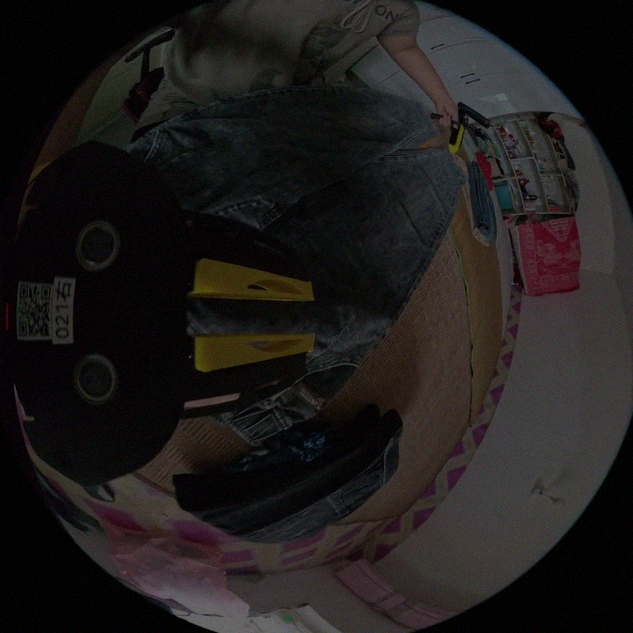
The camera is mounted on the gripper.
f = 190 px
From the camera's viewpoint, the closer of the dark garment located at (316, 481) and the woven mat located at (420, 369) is the dark garment.
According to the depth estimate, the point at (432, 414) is 54.1 cm from the camera.
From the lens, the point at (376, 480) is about 30.2 cm away.
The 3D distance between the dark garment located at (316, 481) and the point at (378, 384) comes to 21.7 cm.
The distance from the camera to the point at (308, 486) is 22.6 cm.
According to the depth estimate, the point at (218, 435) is 22.8 cm from the camera.
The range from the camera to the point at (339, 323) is 25.2 cm.
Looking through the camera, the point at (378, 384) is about 35.6 cm away.
